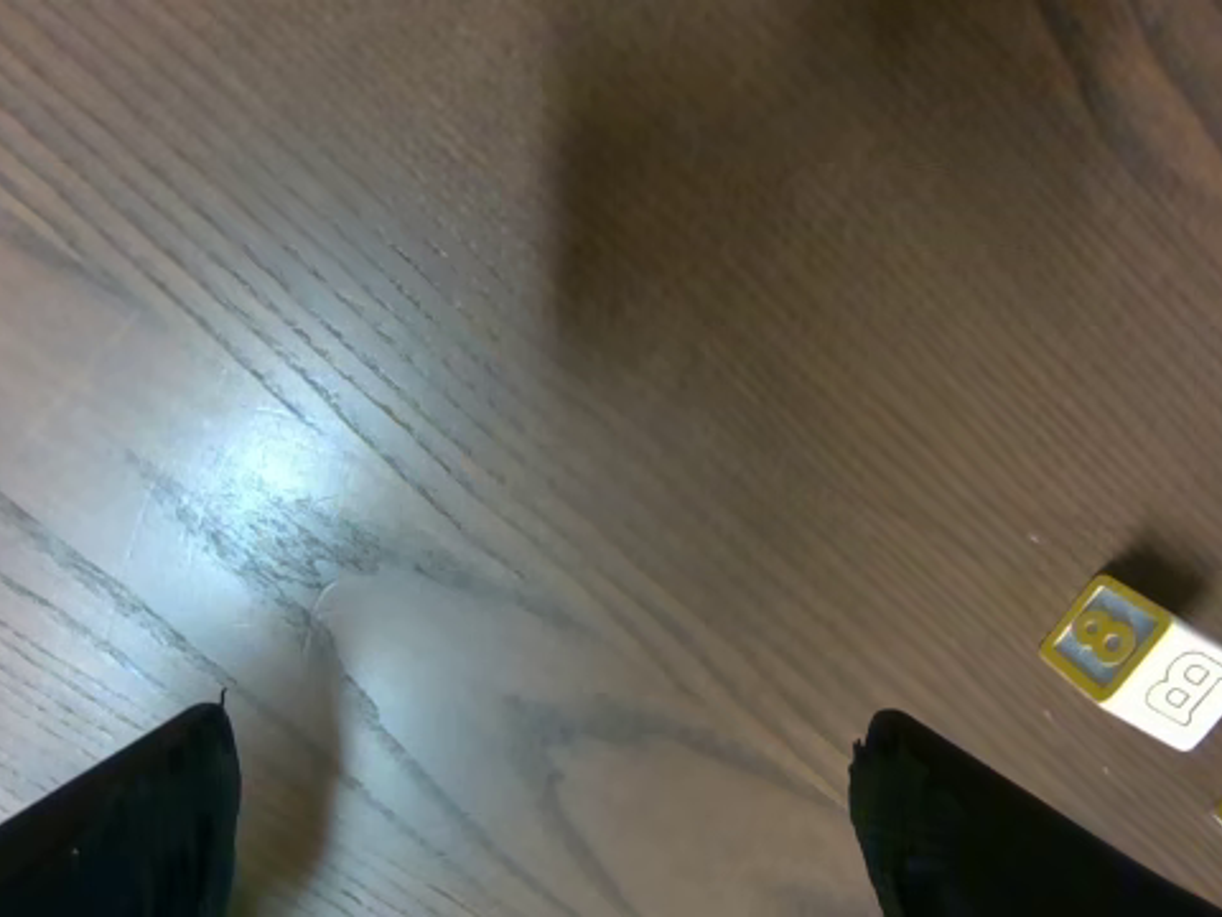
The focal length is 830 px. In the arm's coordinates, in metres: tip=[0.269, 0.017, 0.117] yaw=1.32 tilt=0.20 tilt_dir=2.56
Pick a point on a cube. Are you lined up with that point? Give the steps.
Cube: pixel (1157, 673)
Spot straight below the gripper: (513, 461)
Gap right in the image ≈ 0.163 m
Gap up in the image ≈ -0.049 m
Image right, in the arm's axes = (cos(yaw), sin(yaw)) = (cos(1.32), sin(1.32)) = (0.248, 0.969)
Image up, in the arm's axes = (-sin(yaw), cos(yaw)) = (-0.969, 0.248)
Move = gap right × image right + gap up × image up = 0.163 × (0.248, 0.969) + (-0.049) × (-0.969, 0.248) = (0.088, 0.146) m
Goal = tip + move = (0.269, 0.017) + (0.088, 0.146) = (0.357, 0.163) m
Distance to move = √(0.088² + 0.146²) = 0.170 m
Lined up (within 0.02 m)? 0.170 ≥ 0.02, so no
